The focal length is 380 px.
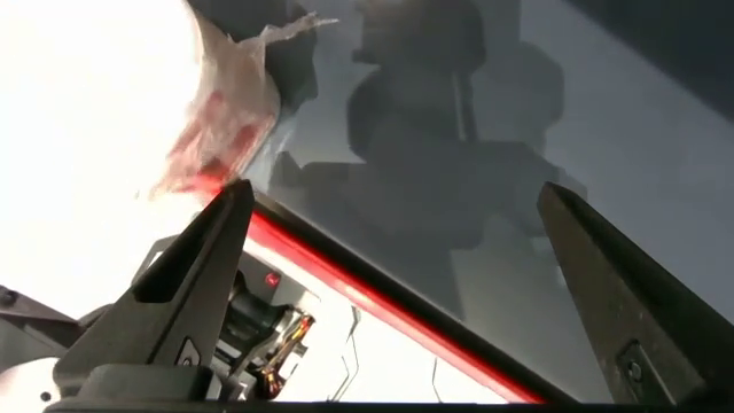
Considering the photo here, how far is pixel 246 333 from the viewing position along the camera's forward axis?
0.852 meters

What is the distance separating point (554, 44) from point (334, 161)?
0.349ft

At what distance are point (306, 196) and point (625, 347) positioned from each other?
0.401 ft

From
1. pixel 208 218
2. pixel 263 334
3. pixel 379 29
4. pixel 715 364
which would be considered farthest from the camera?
pixel 263 334

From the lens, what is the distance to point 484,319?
167mm

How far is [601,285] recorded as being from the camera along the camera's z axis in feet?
0.294

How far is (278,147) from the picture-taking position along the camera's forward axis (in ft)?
0.539

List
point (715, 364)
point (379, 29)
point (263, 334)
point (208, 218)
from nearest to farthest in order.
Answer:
point (715, 364) → point (208, 218) → point (379, 29) → point (263, 334)

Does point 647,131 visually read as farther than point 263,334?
No

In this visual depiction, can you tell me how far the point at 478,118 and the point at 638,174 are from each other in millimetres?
75

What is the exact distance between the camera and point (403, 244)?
0.543 feet

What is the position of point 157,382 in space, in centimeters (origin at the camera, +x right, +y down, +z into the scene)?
(-3.4, 2.9, 6.1)

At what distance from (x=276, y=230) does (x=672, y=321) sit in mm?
139

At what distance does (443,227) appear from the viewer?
165mm

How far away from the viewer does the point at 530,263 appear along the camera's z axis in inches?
6.51

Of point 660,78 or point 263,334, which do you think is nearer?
point 660,78

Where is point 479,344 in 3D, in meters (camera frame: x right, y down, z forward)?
(0.053, 0.064, 0.170)

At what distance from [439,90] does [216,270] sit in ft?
0.381

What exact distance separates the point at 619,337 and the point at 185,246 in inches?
4.06

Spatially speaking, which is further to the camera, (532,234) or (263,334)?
(263,334)

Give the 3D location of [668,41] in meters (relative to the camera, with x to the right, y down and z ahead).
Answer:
(0.130, -0.069, 0.158)

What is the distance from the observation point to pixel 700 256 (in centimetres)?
16.5

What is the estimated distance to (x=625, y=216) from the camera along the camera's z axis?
16.4cm
